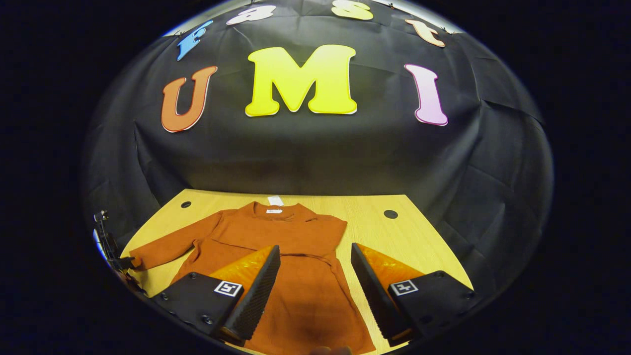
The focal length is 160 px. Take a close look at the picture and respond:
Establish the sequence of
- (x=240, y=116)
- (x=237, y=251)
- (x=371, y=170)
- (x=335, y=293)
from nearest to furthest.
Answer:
(x=335, y=293), (x=237, y=251), (x=240, y=116), (x=371, y=170)

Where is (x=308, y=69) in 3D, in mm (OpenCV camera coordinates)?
(-25, -421, 436)

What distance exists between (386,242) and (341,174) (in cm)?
34.4

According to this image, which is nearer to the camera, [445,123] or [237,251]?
[237,251]

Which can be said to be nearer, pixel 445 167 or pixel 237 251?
pixel 237 251

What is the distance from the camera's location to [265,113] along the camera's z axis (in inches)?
19.75

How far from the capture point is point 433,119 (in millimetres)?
504

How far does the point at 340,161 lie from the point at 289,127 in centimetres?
24.3

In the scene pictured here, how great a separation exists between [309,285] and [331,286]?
0.055 meters

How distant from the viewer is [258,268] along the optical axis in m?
0.096

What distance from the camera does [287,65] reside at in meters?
0.427

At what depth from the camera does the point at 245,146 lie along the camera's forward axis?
56.1 cm

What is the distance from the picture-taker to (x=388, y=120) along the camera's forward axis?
1.721 feet

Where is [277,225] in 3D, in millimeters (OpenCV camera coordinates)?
(-129, 184, 511)

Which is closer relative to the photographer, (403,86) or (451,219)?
(403,86)

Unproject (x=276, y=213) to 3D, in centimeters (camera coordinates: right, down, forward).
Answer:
(-14.8, 15.5, 58.2)

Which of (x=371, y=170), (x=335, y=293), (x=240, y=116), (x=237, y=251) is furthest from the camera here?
(x=371, y=170)

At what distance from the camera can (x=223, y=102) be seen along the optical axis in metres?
0.462

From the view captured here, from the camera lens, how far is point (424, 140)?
1.831ft

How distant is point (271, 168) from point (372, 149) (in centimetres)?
40.8

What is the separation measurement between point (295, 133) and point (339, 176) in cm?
26.3

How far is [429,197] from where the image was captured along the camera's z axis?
70.9 cm

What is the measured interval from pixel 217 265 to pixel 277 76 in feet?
2.296
